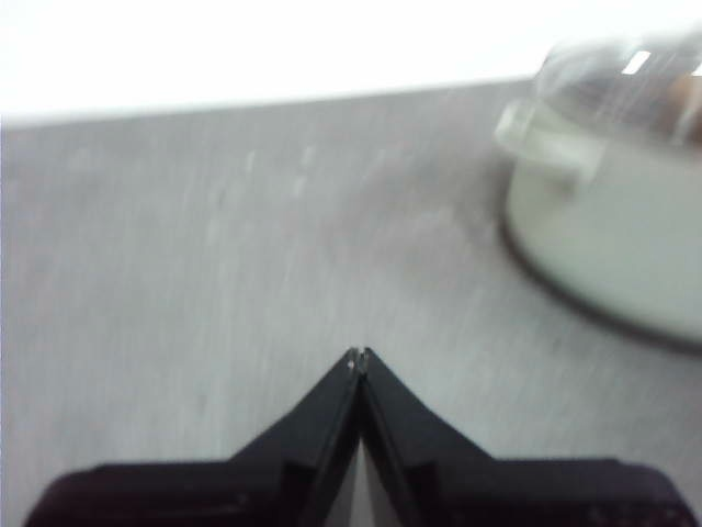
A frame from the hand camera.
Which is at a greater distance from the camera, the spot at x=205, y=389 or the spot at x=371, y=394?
spot at x=205, y=389

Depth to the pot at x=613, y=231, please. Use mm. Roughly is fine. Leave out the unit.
286

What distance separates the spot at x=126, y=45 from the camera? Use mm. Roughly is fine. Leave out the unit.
649

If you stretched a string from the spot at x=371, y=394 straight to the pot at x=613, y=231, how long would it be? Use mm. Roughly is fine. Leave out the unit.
238

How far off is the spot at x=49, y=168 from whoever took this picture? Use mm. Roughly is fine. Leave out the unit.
551

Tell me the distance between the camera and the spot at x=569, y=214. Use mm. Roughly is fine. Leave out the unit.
307

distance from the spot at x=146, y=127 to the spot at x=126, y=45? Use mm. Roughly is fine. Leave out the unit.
111

